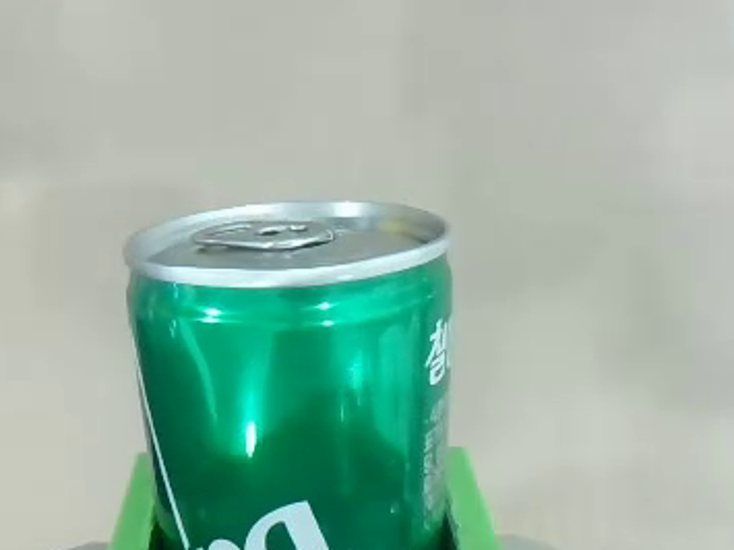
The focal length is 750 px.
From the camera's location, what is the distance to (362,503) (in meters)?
0.11

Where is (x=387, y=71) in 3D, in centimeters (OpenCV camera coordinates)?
(0.8, -6.9, 24.8)

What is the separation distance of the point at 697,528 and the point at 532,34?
9.06 inches

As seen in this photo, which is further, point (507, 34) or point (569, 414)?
point (569, 414)

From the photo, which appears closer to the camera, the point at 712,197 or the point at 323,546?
the point at 323,546

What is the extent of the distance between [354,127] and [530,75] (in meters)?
0.06

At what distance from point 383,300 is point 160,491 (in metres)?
0.05

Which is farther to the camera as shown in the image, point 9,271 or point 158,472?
point 9,271

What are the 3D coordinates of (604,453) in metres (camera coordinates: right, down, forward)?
(0.100, 0.073, 0.297)

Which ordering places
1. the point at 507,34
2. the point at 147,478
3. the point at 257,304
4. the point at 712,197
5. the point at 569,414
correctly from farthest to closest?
the point at 569,414
the point at 712,197
the point at 507,34
the point at 147,478
the point at 257,304

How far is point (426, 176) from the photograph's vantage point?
26.0cm

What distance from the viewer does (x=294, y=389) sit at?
0.10 metres

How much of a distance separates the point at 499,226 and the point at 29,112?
17.4 centimetres

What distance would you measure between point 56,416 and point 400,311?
229 millimetres

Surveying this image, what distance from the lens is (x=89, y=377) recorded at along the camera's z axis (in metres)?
0.28

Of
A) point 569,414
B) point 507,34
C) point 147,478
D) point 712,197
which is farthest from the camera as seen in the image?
point 569,414

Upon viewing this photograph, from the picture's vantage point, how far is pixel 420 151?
0.843 feet

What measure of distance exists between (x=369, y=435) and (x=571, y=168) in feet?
0.60

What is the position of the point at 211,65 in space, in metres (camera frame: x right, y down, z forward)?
(-0.051, -0.072, 0.245)

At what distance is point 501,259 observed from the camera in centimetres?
27.0

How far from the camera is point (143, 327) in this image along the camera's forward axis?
10.5 cm

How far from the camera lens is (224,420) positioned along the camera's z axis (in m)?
0.10

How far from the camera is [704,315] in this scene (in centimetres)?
28.0
